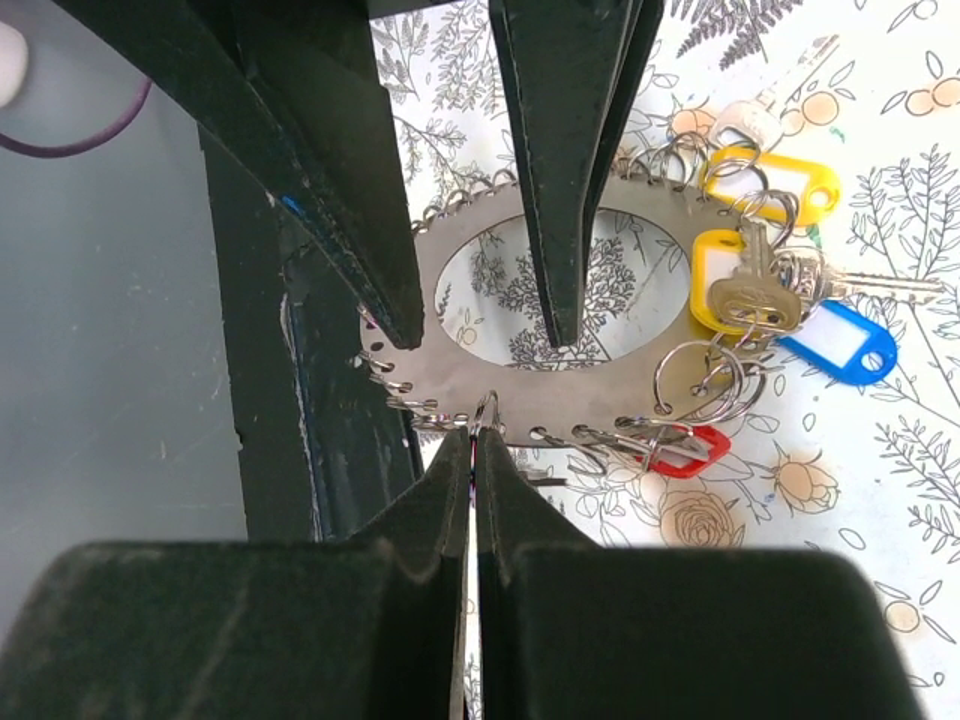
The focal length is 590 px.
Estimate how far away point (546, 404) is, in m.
0.167
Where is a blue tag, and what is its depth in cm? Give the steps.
Pixel: (837, 341)
Edge pixels: (825, 372), (859, 315)
Size in pixels = sqrt((859 - 825)^2 + (372 - 315)^2) = 66 px
Actual size ≈ 2.2 cm
Distance = focal length * actual size / size in pixels = 590 * 2.2 / 66 = 19.7 cm
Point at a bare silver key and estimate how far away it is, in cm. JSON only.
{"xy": [755, 119], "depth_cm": 21.9}
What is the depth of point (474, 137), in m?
0.282
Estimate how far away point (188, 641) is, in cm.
3.0
